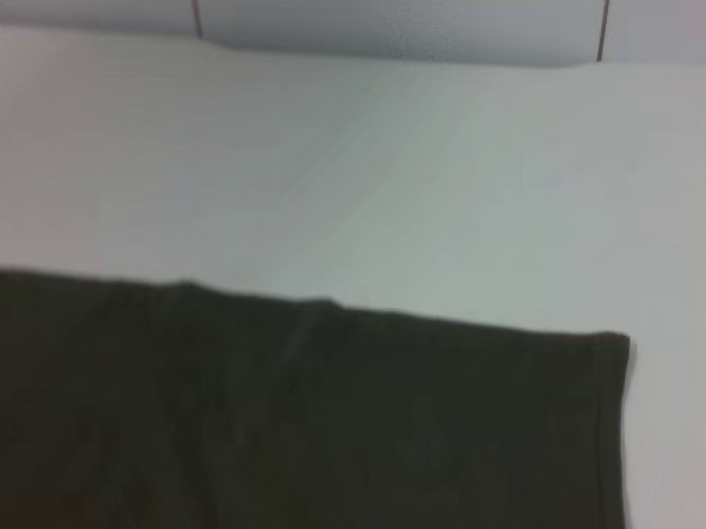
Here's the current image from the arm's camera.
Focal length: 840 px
> Which is the more distant of the spot at <225, 309> and the spot at <195, 440>?
spot at <225, 309>
> For this photo, is the spot at <685, 479> or the spot at <464, 251> closer to the camera?
spot at <685, 479>
> If I'm looking through this camera, how far away is the spot at <32, 212>, in centimeters? Number only.
60.2
